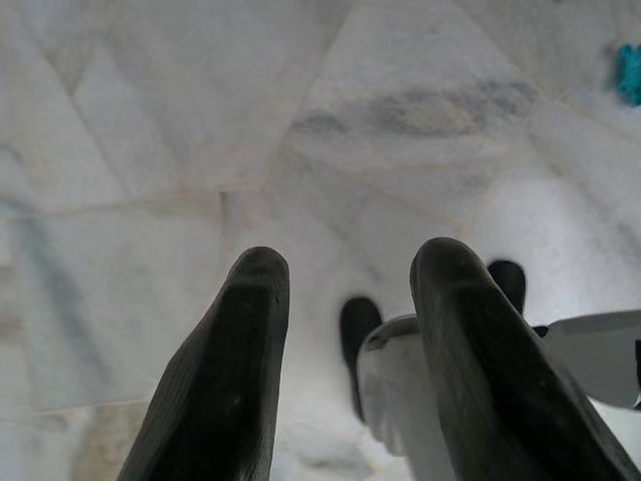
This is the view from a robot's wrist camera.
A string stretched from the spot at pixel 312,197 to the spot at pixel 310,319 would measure 19 centimetres.
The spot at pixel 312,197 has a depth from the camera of 63 centimetres.
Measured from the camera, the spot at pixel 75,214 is 64 centimetres away.
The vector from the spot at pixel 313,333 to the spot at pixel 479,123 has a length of 42 centimetres.
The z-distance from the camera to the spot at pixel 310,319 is 63 centimetres.
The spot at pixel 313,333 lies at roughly 63 centimetres from the camera.
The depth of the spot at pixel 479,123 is 63 centimetres.
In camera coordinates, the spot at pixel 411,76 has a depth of 63 centimetres.
